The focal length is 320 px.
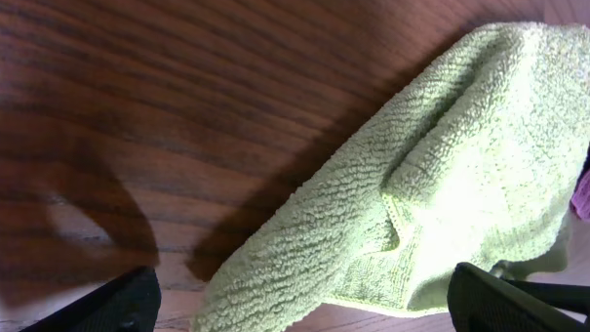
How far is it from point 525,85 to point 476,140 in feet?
0.135

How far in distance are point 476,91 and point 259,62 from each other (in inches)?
3.56

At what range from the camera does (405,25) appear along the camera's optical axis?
136 mm

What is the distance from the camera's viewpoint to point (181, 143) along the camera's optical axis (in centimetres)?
9.8

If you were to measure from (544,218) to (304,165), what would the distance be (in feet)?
0.481

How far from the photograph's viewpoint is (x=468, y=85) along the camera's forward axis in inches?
5.44

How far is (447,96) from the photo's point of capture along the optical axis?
134mm

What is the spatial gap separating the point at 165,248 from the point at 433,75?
124 millimetres

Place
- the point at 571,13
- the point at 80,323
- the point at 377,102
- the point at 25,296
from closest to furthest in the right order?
the point at 80,323 < the point at 25,296 < the point at 377,102 < the point at 571,13

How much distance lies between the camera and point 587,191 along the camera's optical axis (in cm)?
31.7

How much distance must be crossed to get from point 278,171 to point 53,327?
0.252 feet

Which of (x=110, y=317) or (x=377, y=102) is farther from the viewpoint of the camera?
(x=377, y=102)

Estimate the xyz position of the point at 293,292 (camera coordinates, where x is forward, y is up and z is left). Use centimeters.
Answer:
(10.2, -4.1, 0.1)

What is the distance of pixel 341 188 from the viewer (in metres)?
0.111

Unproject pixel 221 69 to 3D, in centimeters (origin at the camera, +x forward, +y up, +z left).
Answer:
(9.9, 3.0, 2.3)

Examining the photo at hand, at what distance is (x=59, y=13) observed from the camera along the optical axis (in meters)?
0.075

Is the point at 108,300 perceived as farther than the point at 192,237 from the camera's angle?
No

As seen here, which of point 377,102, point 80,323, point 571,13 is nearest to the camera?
point 80,323

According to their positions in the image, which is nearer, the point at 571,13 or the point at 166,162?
the point at 166,162

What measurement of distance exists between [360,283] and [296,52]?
0.362ft

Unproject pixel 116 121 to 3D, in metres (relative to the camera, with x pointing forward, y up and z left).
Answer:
(0.087, 0.012, 0.049)

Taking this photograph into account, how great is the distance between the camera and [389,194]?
0.399ft

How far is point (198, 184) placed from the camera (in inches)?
4.09
